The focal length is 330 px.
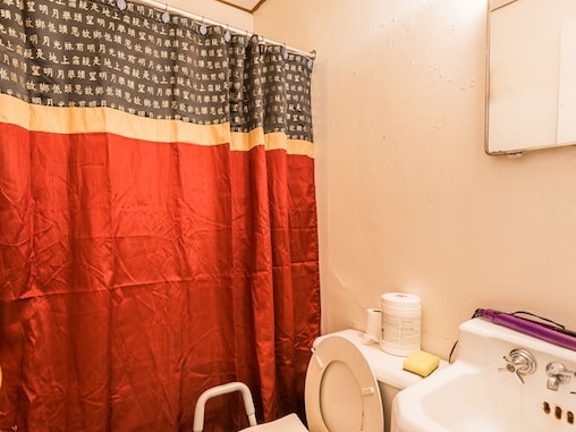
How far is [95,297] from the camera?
3.47ft

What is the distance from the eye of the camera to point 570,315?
74 cm

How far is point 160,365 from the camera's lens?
1161mm

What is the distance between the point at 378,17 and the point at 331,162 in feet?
1.81

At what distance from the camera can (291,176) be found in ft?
4.71

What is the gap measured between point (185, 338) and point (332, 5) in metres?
1.44

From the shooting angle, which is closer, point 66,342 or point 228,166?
point 66,342

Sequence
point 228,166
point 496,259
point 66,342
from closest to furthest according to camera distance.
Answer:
point 496,259
point 66,342
point 228,166

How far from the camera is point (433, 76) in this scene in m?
1.03

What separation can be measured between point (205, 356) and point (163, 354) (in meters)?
0.16

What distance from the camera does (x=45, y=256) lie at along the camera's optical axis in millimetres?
1012

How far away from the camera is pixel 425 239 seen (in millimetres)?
1049

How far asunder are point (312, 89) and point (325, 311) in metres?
1.00

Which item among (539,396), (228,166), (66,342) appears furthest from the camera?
(228,166)

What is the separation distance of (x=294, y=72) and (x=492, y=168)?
885 mm

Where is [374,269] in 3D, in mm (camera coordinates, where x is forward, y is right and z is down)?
(1224, 328, 201)

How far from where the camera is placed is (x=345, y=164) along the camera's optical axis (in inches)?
53.1

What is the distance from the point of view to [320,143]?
1470mm

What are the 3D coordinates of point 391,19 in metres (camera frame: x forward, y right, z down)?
(1.15, 0.36, -0.68)

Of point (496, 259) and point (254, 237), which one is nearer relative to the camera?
point (496, 259)

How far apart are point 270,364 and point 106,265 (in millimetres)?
700

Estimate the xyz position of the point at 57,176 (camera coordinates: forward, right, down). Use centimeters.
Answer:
(103, -70, -12)

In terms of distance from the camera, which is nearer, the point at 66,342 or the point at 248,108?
the point at 66,342
